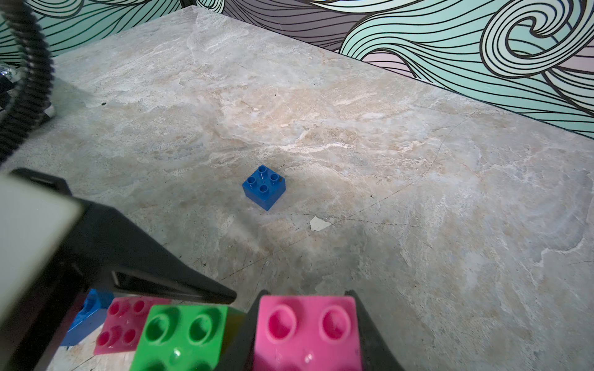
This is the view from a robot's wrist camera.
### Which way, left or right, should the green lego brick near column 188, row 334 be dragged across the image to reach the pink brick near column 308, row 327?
right

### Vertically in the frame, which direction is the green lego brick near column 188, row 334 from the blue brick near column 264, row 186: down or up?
down

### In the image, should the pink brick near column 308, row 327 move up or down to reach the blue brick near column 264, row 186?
up

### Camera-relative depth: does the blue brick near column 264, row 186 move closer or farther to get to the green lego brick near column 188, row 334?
closer

